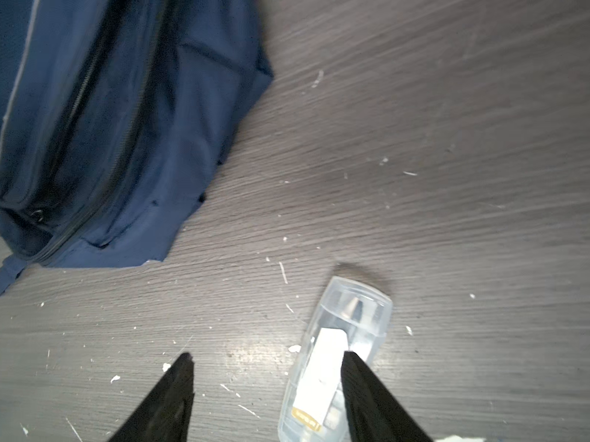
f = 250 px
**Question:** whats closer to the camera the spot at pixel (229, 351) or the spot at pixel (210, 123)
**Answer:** the spot at pixel (210, 123)

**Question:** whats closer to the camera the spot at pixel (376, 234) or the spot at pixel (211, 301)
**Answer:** the spot at pixel (376, 234)

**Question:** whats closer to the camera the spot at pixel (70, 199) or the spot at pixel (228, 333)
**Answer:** the spot at pixel (70, 199)

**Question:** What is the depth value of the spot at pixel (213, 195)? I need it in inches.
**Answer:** 8.2in

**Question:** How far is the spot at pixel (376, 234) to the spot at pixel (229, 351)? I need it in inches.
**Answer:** 6.1in

